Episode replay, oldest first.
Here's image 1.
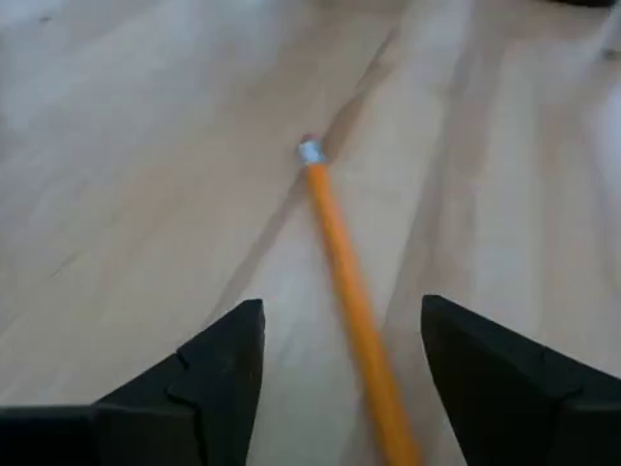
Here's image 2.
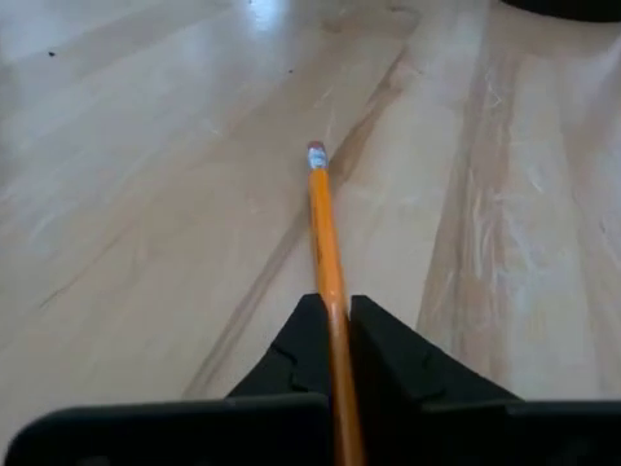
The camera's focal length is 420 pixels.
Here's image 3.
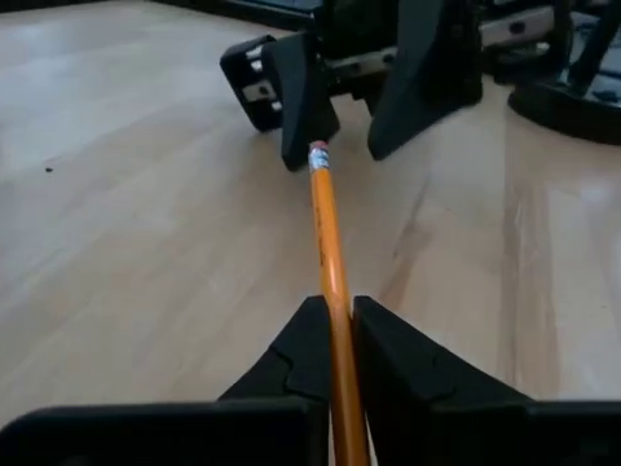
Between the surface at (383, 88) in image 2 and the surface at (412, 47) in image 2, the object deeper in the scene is the surface at (412, 47) in image 2.
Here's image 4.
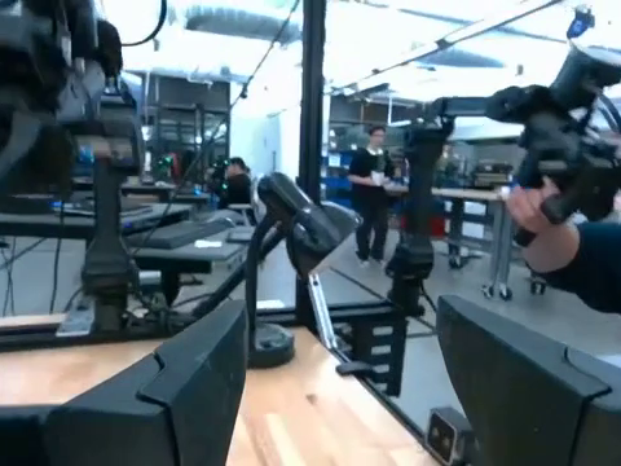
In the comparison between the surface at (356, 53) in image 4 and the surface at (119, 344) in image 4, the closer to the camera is the surface at (119, 344) in image 4.
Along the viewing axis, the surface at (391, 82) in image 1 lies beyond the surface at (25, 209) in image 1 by 0.092 m.
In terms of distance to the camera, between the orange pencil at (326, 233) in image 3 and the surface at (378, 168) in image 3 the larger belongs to the surface at (378, 168) in image 3.
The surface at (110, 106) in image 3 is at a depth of 0.287 m.
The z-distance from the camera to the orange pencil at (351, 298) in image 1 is 0.129 m.
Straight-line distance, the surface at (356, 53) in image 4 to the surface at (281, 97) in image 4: 1.014 m.
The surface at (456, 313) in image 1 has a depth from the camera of 0.093 m.
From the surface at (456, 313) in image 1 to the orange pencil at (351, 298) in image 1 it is 0.041 m.
